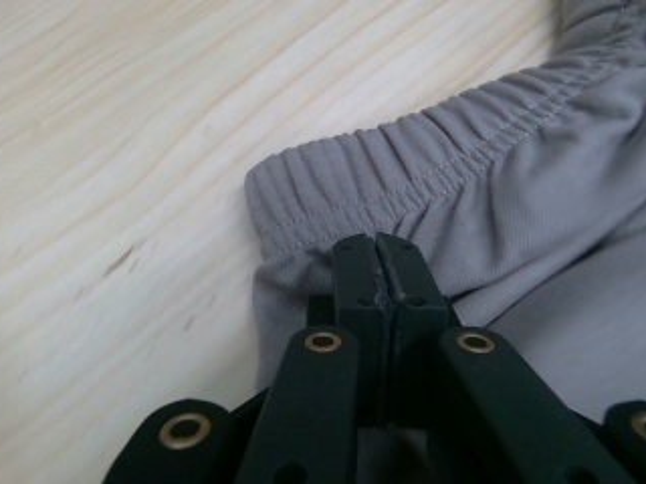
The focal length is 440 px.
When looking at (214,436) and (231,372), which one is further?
(231,372)

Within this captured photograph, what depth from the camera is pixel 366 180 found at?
4.33 inches

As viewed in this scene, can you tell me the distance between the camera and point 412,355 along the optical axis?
78 mm

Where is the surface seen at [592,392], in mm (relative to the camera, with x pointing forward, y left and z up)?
(91, -57, -32)

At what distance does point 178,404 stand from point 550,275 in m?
0.089

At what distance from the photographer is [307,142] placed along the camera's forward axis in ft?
0.420

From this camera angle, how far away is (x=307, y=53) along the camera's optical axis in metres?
0.144

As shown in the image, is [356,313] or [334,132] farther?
[334,132]

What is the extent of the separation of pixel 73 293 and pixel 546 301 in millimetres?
117

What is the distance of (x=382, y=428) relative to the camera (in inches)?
3.24

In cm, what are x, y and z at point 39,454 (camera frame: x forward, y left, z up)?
(10.0, 6.5, -4.9)

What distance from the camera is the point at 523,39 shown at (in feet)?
0.482

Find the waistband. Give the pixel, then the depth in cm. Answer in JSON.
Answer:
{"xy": [410, 160], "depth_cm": 11.3}

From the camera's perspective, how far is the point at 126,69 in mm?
142

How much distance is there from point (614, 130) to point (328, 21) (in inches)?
3.79

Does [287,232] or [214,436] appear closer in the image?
[214,436]

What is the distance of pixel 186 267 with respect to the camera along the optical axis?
11.7 cm

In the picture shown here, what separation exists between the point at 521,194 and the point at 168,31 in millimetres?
125
